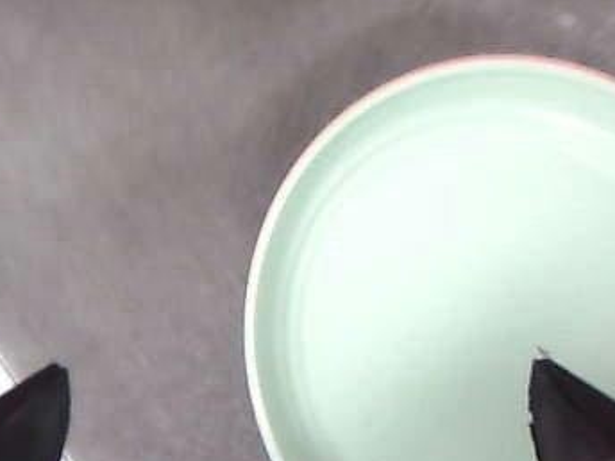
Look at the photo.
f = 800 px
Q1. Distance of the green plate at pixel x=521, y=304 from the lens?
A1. 31.7 cm or so.

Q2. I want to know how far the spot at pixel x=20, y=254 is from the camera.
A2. The depth is 31.1 cm.

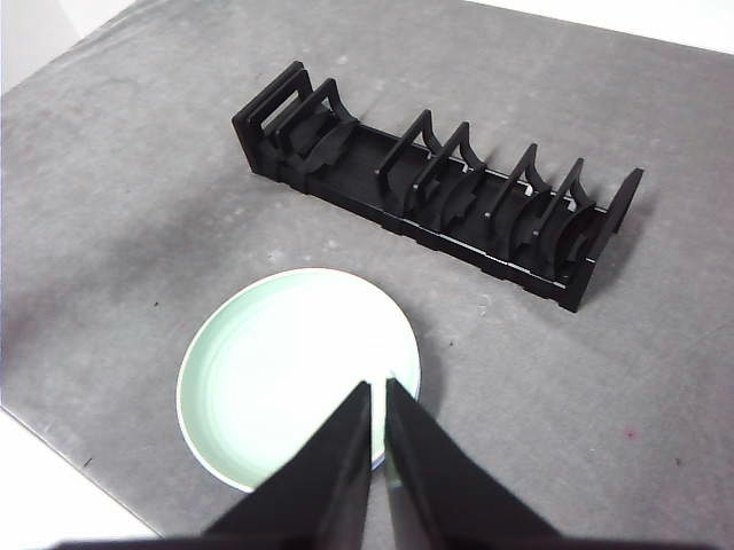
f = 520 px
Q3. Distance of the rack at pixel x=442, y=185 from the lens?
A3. 53.9 cm or so.

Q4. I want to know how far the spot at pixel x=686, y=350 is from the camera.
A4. The depth is 44.2 cm.

